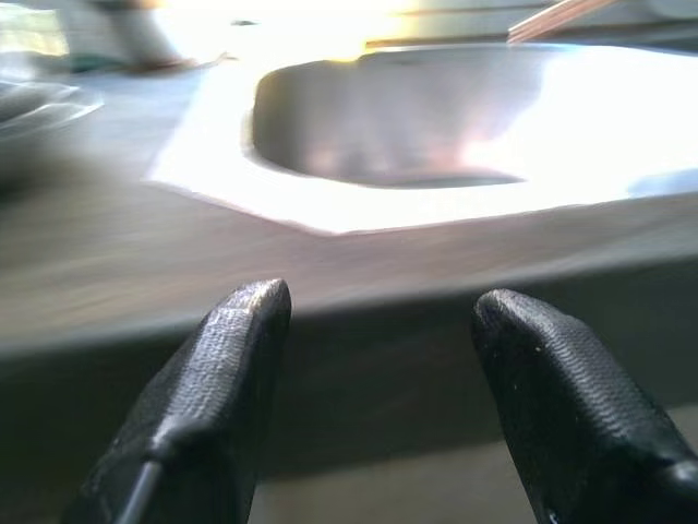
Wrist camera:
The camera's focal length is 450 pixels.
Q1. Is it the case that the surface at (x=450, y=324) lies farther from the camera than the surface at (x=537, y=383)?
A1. yes

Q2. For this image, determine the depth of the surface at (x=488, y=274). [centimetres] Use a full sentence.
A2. Looking through the camera, the surface at (x=488, y=274) is about 11.6 cm away.

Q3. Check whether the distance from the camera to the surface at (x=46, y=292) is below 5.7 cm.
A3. no

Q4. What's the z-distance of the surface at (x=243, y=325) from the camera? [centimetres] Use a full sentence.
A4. The distance from the camera to the surface at (x=243, y=325) comes out to 7.8 cm.

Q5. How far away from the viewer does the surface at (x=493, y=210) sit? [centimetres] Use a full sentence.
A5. The surface at (x=493, y=210) has a depth from the camera of 14.8 cm.

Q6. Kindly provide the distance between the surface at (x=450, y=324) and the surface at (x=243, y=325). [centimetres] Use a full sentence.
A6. The segment joining the surface at (x=450, y=324) and the surface at (x=243, y=325) has a length of 5.6 cm.

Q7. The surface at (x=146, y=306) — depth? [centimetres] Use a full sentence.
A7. The image puts the surface at (x=146, y=306) at a depth of 11.0 cm.

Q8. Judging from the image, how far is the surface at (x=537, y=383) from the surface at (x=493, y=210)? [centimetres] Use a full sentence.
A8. The vector from the surface at (x=537, y=383) to the surface at (x=493, y=210) has a length of 8.5 cm.

